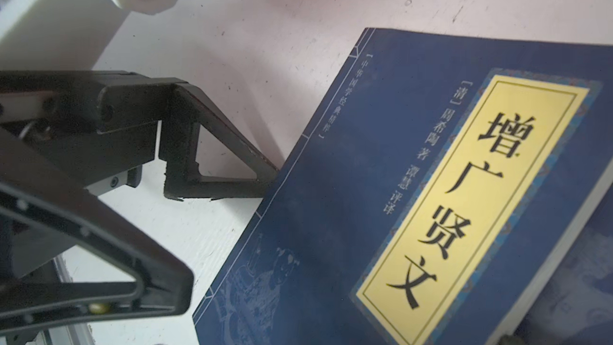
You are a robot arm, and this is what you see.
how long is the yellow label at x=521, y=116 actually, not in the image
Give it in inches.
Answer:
3.5in.
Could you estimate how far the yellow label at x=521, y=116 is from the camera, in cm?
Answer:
10.2cm.
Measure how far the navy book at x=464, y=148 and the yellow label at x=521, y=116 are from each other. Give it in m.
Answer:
0.019m.
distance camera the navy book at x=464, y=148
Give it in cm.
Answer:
11.1cm.
